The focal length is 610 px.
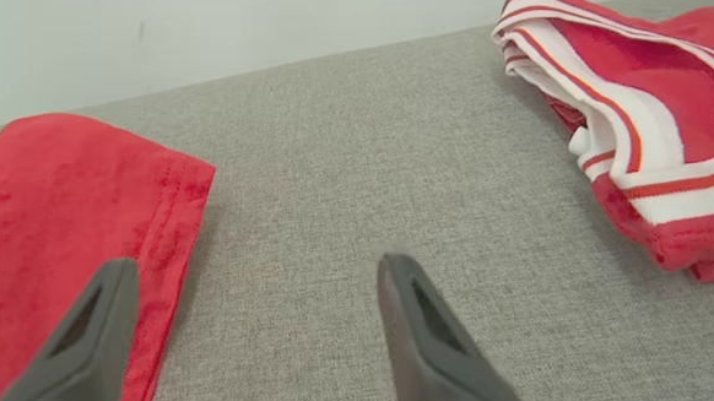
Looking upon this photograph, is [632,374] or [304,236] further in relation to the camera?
[304,236]

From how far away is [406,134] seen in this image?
30.0cm

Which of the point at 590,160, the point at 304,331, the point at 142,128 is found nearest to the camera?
the point at 304,331

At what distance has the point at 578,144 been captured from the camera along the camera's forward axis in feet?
0.813

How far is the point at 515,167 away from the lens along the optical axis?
0.265 m

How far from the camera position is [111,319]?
0.090m

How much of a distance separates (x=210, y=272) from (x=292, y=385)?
6.8 centimetres

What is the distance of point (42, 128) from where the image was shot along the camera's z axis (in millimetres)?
237

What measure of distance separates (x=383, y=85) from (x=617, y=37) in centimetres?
12.1

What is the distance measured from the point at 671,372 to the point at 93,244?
0.193m

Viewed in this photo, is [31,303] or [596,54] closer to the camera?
[31,303]

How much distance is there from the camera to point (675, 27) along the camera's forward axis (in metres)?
0.300

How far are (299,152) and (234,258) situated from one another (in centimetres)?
7.9

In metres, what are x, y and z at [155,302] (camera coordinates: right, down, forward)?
(-0.074, 0.037, 0.209)

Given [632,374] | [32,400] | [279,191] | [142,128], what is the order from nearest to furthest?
1. [32,400]
2. [632,374]
3. [279,191]
4. [142,128]

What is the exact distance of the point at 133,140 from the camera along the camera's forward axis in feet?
0.812

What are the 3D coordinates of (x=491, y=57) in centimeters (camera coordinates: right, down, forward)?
(7.7, -8.3, 37.4)

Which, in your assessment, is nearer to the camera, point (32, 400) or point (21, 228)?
point (32, 400)

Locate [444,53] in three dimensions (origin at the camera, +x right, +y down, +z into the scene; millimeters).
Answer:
(53, -92, 397)

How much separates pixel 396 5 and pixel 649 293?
1.506 feet

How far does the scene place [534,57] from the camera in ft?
0.949

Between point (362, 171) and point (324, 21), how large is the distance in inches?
14.33

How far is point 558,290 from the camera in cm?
20.6
